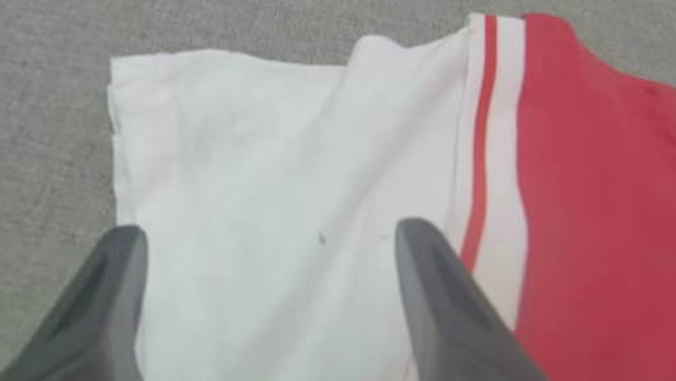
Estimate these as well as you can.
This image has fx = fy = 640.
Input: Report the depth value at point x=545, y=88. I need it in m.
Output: 0.199 m
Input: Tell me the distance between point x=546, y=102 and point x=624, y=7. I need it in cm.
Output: 11.0 cm
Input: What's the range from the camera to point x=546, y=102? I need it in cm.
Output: 19.6 cm
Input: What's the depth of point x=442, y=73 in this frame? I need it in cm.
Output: 19.6 cm
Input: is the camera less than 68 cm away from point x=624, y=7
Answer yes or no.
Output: Yes
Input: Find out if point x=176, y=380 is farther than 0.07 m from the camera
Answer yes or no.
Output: Yes
